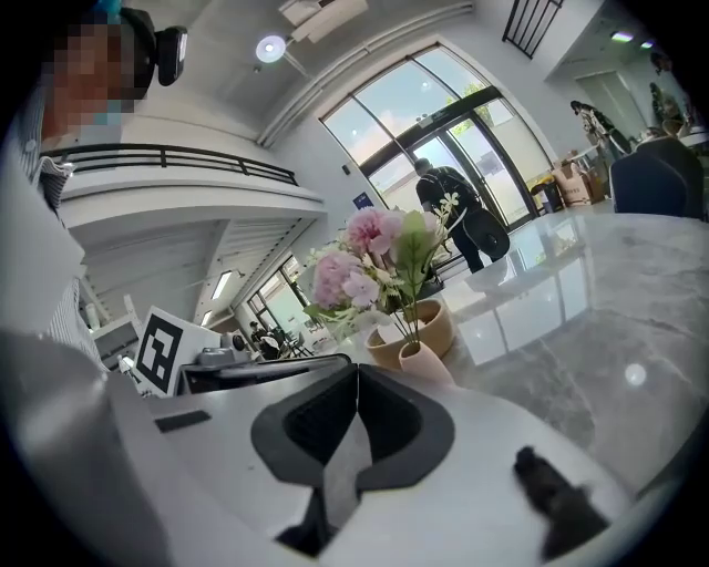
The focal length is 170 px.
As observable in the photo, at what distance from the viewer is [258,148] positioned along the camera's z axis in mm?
2995

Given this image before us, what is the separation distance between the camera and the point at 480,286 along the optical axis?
0.50 metres

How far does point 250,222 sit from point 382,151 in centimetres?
297.8

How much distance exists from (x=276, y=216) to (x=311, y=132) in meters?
2.49

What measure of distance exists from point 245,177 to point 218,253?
123.8cm

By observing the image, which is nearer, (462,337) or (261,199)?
(462,337)

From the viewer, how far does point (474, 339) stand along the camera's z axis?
319 mm

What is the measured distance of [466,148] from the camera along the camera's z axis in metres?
2.45

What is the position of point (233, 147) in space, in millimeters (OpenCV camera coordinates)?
(-2500, -2707, 2345)

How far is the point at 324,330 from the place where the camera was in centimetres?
448.6

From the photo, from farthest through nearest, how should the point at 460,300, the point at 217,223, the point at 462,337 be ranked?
1. the point at 217,223
2. the point at 460,300
3. the point at 462,337

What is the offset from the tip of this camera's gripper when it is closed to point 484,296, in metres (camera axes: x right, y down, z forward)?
(0.389, -0.011, 0.326)

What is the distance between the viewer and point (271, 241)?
3.76 meters

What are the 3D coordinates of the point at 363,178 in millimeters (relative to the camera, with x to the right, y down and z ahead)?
(127, -2100, 3074)

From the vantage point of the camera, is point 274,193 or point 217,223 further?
point 274,193

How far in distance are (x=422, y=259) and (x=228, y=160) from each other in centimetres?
365.7

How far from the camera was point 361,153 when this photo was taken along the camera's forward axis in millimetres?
3132

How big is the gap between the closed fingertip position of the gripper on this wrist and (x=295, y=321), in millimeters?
5139

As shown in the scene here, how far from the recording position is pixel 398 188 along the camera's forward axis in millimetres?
3213

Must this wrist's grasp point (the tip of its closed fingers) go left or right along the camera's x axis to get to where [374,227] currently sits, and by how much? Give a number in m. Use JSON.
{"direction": "right", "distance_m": 0.025}

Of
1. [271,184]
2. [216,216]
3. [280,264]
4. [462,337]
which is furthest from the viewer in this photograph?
[280,264]

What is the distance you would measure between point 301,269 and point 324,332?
1.82 metres

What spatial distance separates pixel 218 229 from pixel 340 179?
8.149 ft

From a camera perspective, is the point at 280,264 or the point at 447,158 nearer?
the point at 447,158

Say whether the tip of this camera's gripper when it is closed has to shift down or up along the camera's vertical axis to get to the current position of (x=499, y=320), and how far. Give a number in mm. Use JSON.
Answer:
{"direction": "down", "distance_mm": 35}

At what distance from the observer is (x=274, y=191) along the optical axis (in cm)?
229.5

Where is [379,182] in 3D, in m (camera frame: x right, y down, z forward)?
(0.469, -2.161, 3.277)
